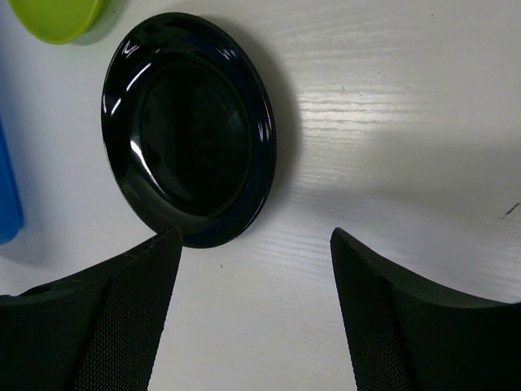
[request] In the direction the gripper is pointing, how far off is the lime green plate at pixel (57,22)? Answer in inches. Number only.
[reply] 7.2
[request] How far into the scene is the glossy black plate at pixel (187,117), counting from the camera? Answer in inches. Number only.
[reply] 8.4
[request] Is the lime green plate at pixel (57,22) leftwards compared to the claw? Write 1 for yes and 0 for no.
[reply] 1
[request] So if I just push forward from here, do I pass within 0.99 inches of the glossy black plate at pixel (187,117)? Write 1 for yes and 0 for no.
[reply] 0
